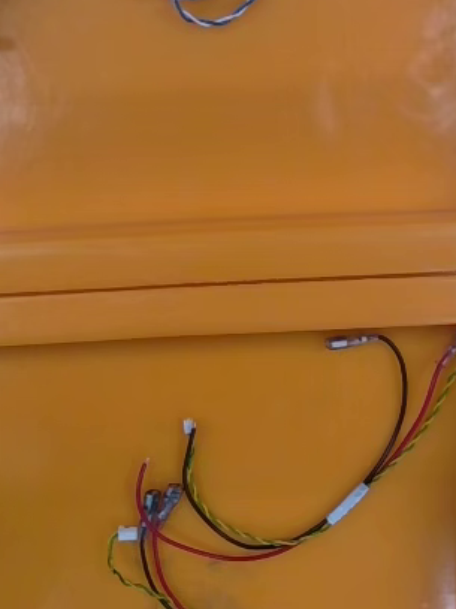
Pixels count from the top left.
Question: What's the camera depth reading for pixel (323, 106)? Reply in plain English.
Answer: From the lens, pixel (323, 106) is about 23.5 centimetres away.

Question: camera to pixel (362, 398) distance pls
Reply in plain English.
Answer: Looking through the camera, pixel (362, 398) is about 25.1 centimetres away.

Question: Estimate the real-world distance between pixel (323, 106) and pixel (75, 259). Reply in plain English.
Answer: The 3D distance between pixel (323, 106) and pixel (75, 259) comes to 11.7 centimetres.

